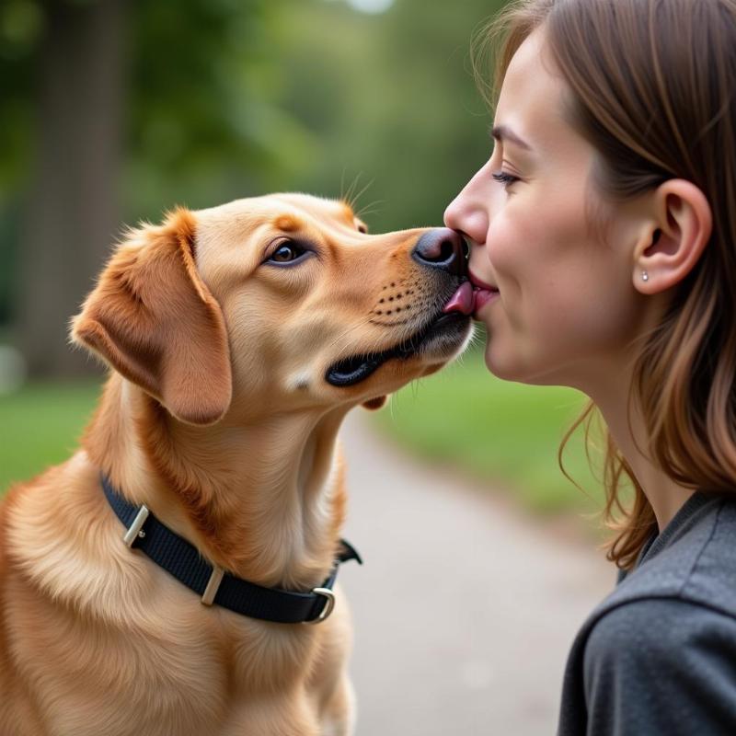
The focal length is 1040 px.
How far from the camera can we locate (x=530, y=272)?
2.41m

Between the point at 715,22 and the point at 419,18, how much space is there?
130 feet

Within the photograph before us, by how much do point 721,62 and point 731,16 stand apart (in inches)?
4.7

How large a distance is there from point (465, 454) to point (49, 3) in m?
12.1

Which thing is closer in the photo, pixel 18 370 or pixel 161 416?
pixel 161 416

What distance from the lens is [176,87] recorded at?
20.0m

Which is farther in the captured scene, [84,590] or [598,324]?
[84,590]

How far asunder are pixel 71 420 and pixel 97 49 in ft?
29.6

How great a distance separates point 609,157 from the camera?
7.52ft

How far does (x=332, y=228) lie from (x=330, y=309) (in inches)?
16.9

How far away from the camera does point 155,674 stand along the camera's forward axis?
2.81 metres

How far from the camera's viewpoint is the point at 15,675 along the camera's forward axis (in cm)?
290

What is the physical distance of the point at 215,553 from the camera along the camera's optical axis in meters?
2.92

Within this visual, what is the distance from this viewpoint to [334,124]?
4719cm

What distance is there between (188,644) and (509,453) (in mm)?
6998

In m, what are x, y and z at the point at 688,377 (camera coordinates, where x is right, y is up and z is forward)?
(0.67, -0.02, 2.17)

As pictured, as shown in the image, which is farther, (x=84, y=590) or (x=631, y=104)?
(x=84, y=590)

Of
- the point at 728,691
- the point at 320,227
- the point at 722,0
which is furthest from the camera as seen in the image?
the point at 320,227

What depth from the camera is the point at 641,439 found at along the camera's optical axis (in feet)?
8.10

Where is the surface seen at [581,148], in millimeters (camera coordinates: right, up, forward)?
(484, 497, 2352)

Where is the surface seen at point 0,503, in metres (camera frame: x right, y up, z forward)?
(-1.18, -0.43, 3.33)

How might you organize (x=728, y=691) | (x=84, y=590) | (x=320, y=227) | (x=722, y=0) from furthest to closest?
(x=320, y=227) > (x=84, y=590) > (x=722, y=0) > (x=728, y=691)

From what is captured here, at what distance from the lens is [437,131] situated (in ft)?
131
